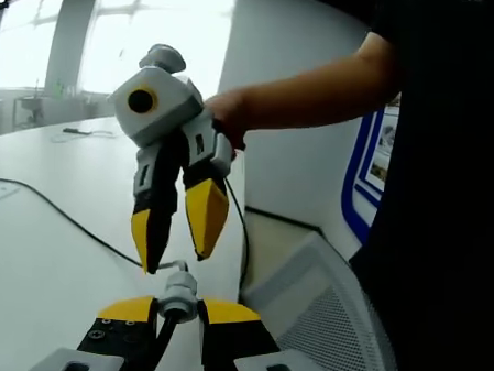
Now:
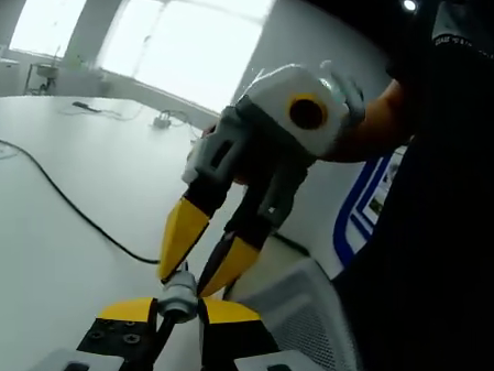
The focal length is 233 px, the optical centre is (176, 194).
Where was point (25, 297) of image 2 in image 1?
[52, 319]
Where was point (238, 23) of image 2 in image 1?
[207, 20]
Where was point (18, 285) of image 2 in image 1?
[43, 309]
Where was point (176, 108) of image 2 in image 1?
hidden
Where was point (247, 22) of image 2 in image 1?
[215, 17]
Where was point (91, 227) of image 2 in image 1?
[102, 243]
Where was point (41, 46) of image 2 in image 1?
[20, 81]
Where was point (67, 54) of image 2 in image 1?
[47, 83]
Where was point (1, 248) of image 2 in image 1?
[21, 278]
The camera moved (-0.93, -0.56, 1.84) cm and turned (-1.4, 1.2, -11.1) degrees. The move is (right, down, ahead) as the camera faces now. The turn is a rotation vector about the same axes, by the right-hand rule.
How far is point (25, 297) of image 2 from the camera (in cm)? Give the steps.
In image 1: (52, 319)
Lens distortion: too large to triangulate
Depth ≈ 22.8 cm
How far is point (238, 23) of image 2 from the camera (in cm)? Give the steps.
In image 1: (207, 20)
Lens distortion: too large to triangulate
Depth ≈ 203.8 cm
